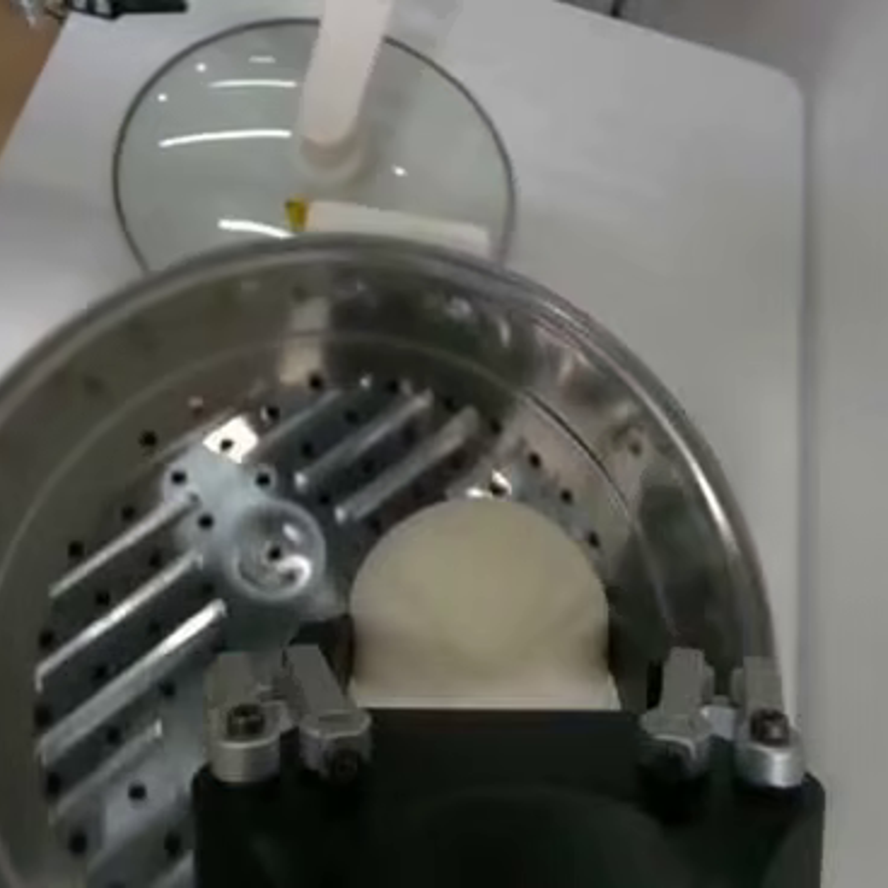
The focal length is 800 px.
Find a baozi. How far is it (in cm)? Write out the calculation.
Location: (471, 604)
Endpoints: (351, 603), (606, 603)
Size in pixels = 606 - 351 = 255 px
Physical size ≈ 7.4 cm
Distance = focal length × physical size / size in pixels = 800 × 7.4 / 255 = 23.2 cm
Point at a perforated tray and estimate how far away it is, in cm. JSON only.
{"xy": [124, 638], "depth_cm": 31.3}
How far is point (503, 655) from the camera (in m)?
0.223
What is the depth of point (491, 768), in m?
0.149
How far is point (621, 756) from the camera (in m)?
0.152
